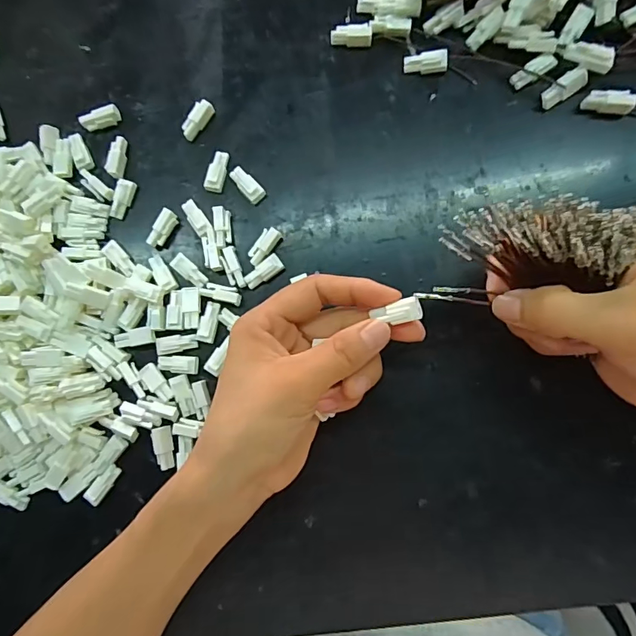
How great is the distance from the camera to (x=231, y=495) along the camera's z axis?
21.2 cm

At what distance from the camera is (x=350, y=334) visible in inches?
8.75

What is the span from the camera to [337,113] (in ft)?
0.951

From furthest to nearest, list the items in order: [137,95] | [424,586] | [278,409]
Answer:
[137,95], [424,586], [278,409]

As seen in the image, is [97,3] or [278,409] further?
[97,3]

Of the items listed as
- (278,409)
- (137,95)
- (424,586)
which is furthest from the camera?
(137,95)

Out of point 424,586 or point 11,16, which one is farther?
point 11,16

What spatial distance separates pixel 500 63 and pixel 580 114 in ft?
0.184

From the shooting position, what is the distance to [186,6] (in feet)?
0.987

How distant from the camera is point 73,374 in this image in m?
0.267

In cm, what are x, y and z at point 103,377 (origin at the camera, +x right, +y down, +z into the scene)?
(-13.0, 3.6, 26.5)

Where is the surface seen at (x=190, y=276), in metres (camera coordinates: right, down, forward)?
(-0.079, -0.025, 0.276)

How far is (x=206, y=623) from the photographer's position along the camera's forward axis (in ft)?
0.867

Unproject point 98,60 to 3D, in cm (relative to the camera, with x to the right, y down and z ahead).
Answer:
(-15.1, -17.7, 30.1)

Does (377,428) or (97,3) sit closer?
(377,428)

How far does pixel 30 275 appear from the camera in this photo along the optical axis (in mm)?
277

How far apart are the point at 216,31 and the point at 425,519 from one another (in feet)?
1.091

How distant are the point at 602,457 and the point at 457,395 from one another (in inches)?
3.25

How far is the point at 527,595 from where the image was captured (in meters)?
0.263

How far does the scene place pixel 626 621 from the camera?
0.504 metres

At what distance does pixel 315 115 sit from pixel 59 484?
27.8cm

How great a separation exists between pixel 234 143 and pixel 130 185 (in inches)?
2.86

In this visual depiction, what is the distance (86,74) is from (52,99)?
29 mm
